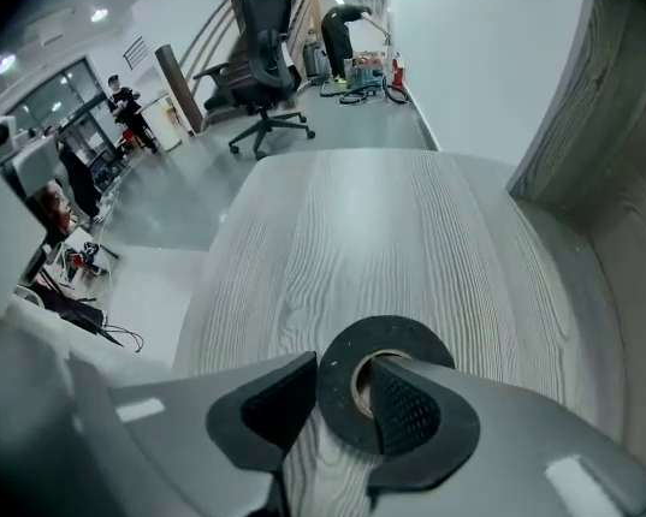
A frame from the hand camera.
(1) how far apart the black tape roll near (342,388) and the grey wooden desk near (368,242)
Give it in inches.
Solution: That's roughly 4.2 inches.
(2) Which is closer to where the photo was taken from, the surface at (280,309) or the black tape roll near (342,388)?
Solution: The black tape roll near (342,388) is nearer.
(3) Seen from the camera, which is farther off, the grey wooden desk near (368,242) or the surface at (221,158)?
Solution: It's the surface at (221,158).
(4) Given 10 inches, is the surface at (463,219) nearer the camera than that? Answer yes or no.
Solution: yes
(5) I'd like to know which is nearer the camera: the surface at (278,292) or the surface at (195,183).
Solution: It's the surface at (278,292).
